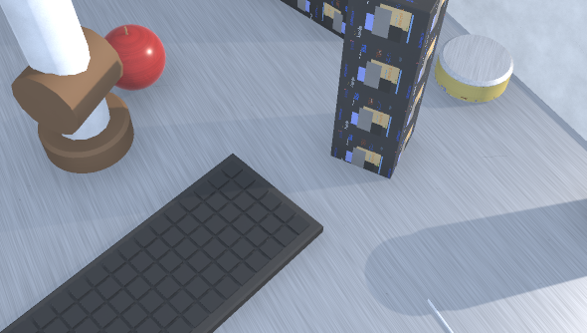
1. Which has the lower depth value, the point at <346, 54> or the can at <474, 68>?
point at <346, 54>
2. The box at <388, 54> closer than the point at <23, 127>? Reply YES or NO.
YES
3. What's the camera depth reading for the keyboard at <140, 300>? I need it in millimetres.
583
4. please estimate depth for the point at <281, 166>
I need it in millimetres.
699
5. Tell me how far into the scene the point at <145, 127> sits, measured from the camera. I need it in millimetres.
727
